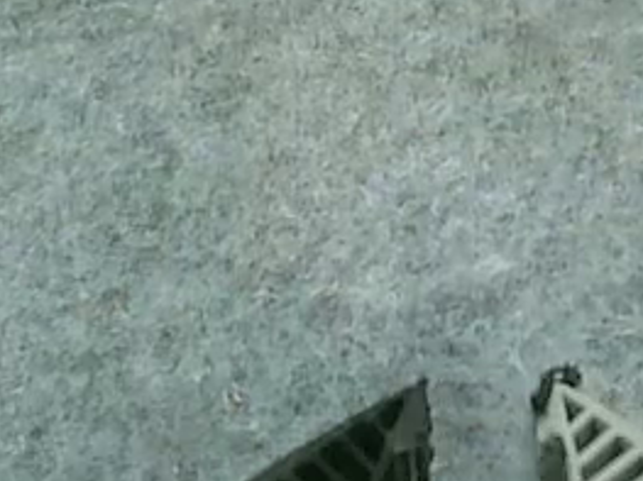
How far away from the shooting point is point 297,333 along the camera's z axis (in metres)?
0.178

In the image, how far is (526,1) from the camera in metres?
0.179

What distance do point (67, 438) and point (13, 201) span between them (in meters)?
0.048

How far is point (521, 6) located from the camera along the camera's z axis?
0.586ft

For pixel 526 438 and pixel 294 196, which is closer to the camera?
pixel 526 438

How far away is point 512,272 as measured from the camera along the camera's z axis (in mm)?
166

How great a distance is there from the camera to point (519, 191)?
0.555ft

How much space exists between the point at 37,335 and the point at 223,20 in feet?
0.213

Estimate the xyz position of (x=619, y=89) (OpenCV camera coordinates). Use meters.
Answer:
(0.046, -0.024, 0.167)

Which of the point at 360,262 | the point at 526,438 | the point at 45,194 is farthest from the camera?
the point at 45,194

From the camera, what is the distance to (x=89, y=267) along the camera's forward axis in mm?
200

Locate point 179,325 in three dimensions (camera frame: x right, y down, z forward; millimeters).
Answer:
(-23, 14, 188)

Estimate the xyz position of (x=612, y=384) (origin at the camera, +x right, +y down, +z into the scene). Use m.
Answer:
(0.041, 0.021, 0.154)

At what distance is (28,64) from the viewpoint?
22.2cm

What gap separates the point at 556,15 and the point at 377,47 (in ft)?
0.102

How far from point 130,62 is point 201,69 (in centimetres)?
1.6

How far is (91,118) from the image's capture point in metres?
0.211

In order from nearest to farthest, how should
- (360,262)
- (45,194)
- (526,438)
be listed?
(526,438), (360,262), (45,194)

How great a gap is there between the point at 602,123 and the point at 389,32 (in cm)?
4.2

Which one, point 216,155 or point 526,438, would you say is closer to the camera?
point 526,438

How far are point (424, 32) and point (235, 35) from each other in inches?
1.44

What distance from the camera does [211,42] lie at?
20.4 centimetres

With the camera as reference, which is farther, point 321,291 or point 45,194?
point 45,194
